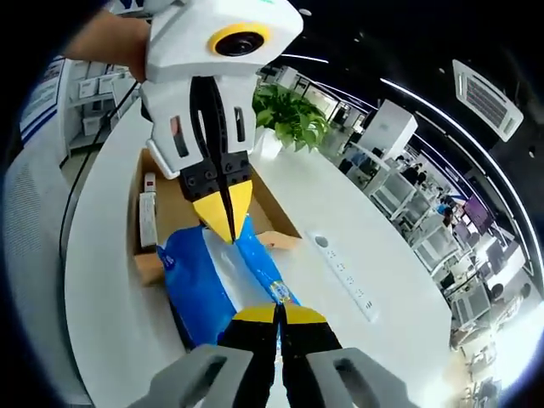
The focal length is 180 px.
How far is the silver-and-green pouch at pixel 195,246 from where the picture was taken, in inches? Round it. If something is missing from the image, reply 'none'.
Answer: none
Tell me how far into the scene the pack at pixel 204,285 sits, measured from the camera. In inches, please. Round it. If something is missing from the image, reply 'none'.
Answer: approx. 5 inches
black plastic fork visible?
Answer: no
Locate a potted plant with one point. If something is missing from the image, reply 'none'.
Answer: 289,115
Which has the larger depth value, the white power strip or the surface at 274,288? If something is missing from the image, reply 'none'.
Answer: the white power strip
